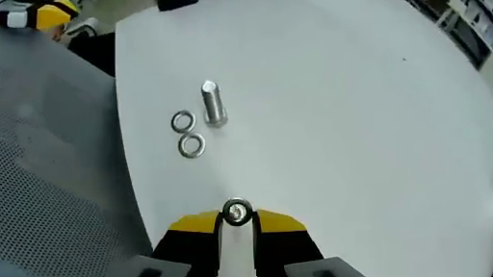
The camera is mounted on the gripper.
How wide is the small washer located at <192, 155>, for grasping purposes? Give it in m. around 0.035 meters
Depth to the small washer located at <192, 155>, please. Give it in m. around 0.253 meters
